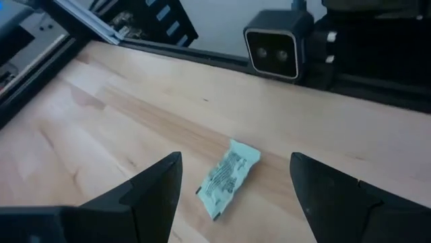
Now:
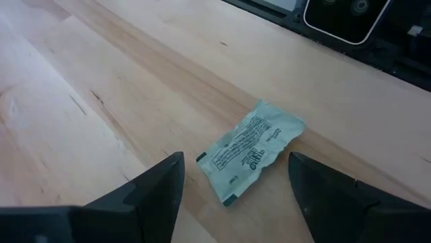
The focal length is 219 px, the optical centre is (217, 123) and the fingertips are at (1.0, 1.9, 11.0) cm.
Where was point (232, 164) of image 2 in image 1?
[216, 191]
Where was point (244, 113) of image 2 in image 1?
[224, 151]
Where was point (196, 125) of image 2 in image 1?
[194, 167]
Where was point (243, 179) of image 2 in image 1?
[224, 201]
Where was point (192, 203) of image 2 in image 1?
[196, 223]
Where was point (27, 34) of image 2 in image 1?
[83, 125]
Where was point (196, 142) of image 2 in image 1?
[195, 180]
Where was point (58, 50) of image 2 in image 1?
[104, 134]
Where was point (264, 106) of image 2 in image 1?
[236, 144]
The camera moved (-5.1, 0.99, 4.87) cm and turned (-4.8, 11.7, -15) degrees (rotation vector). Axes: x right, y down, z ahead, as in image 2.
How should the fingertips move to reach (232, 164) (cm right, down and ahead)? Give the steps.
Same point in image 1: (216, 191)
Lens distortion: small
Without the rotation = (216, 191) rotated by (4.8, -11.7, 15) degrees = (156, 165)
Parallax in x = 156 - 232 = -76 px
Pixels from centre = 156 - 217 = -61 px
Depth = (focal length * move right - pixels from centre * move ahead) / parallax = (219 * (-5.1) - (-61) * 4.87) / (-76) = (-1116.9 - (-297.07)) / (-76) = -819.83 / (-76) = 10.8 cm
Right of the camera = (x - centre x) * depth / focal length = (232 - 217) * 10.8 / 219 = 0.7 cm
Down from the camera = (y - centre y) * depth / focal length = (164 - 123) * 10.8 / 219 = 2.0 cm
From the fingertips = (right, down, depth) - fingertips = (0.7, 2.0, 10.8) - (1.0, 1.9, 11.0) = (-0.3, 0.1, -0.2) cm
Between the fingers? yes
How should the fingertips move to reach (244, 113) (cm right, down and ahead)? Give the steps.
Same point in image 1: (224, 151)
Lens distortion: small
Without the rotation = (224, 151) rotated by (4.8, -11.7, 15) degrees = (174, 128)
Parallax in x = 174 - 244 = -70 px
Pixels from centre = 174 - 217 = -43 px
Depth = (focal length * move right - pixels from centre * move ahead) / parallax = (219 * (-5.1) - (-43) * 4.87) / (-70) = (-1116.9 - (-209.41)) / (-70) = -907.49 / (-70) = 13.0 cm
Right of the camera = (x - centre x) * depth / focal length = (244 - 217) * 13.0 / 219 = 1.6 cm
Down from the camera = (y - centre y) * depth / focal length = (113 - 123) * 13.0 / 219 = -0.6 cm
From the fingertips = (right, down, depth) - fingertips = (1.6, -0.6, 13.0) - (1.0, 1.9, 11.0) = (0.6, -2.5, 2.0) cm
Between the fingers? no
